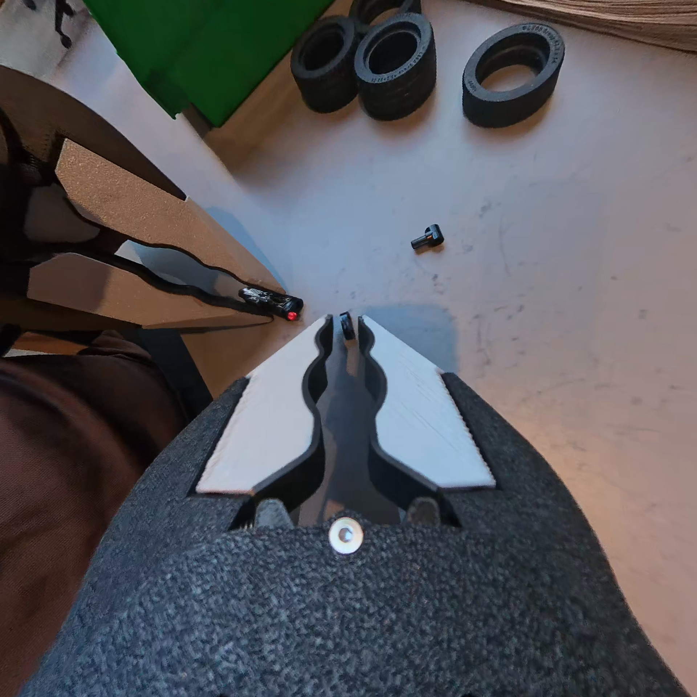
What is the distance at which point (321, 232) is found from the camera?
177mm

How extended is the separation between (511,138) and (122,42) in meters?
0.217

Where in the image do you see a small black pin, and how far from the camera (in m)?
(346,327), 0.153 m

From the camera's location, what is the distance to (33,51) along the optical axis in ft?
7.247

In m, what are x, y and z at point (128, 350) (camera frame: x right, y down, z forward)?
(-0.247, 0.003, 0.329)

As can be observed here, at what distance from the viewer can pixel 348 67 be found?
169 mm

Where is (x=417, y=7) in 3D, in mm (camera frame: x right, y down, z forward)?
(40, -198, 170)

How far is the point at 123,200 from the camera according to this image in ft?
0.396

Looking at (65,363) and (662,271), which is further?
(65,363)

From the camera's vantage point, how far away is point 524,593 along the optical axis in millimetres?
45

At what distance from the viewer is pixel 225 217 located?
0.680 feet

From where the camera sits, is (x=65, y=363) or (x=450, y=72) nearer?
(x=450, y=72)

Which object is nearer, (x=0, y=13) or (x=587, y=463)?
(x=587, y=463)

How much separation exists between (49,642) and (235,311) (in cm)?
21.4

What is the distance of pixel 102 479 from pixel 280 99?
0.299 meters

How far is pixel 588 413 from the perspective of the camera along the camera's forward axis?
0.382ft

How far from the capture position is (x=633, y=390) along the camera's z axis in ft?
0.369

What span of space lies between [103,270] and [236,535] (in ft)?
0.436
